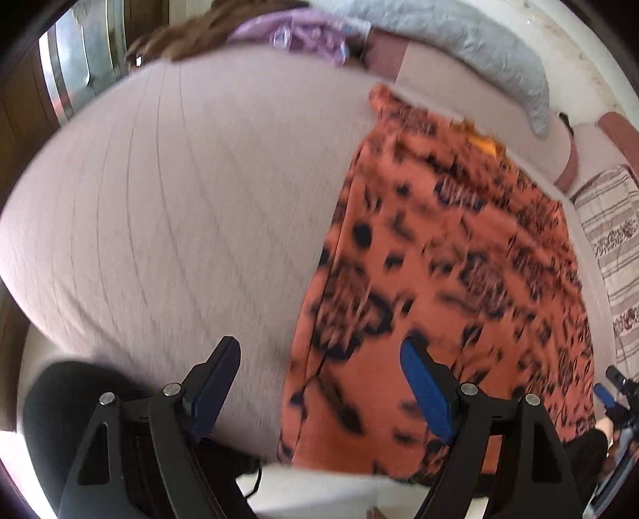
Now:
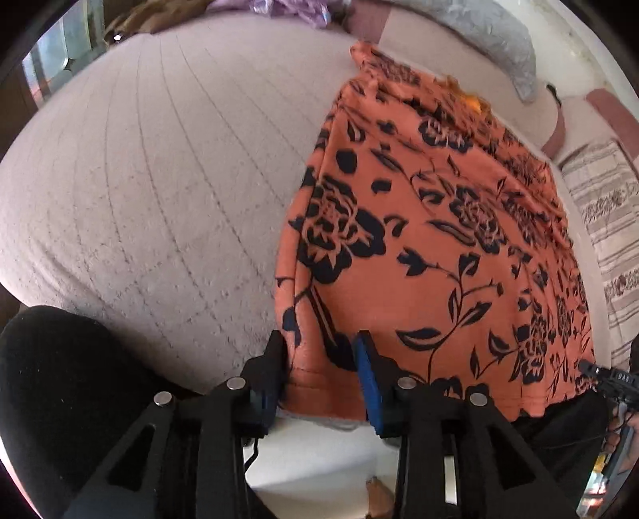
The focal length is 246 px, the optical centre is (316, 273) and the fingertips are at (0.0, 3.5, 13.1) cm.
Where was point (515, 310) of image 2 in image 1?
[513, 373]
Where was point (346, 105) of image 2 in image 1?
[364, 165]
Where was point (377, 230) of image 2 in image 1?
[388, 308]
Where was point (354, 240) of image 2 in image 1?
[365, 321]
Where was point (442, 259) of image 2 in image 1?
[447, 332]
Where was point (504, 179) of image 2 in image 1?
[515, 236]
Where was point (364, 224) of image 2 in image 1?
[376, 302]
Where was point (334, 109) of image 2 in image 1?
[352, 173]
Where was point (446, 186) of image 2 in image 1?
[458, 252]
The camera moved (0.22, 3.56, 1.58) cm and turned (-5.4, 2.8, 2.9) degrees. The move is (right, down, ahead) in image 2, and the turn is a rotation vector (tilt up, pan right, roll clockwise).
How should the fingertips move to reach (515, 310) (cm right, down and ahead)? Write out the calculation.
Match in image 1: (513, 373)
Lens distortion: too large to triangulate
Depth ≈ 14.7 cm
Right of the camera ≈ 15.9 cm
Down from the camera ≈ 2.9 cm
From the fingertips = (right, down, depth) - fingertips = (15.9, 2.9, 14.7) - (0.0, 3.5, 13.1) = (15.9, -0.6, 1.6) cm
Is that point where the fingertips would close? no
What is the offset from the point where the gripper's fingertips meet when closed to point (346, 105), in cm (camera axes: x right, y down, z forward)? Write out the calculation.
Match in image 1: (364, 165)
Lens distortion: too large to triangulate
Depth ≈ 18.7 cm
Right of the camera ≈ 2.7 cm
Down from the camera ≈ -15.6 cm
From the fingertips = (right, down, depth) - fingertips = (2.7, -15.6, 18.7) - (0.0, 3.5, 13.1) = (2.7, -19.1, 5.6) cm
Is that point where the fingertips would close? no
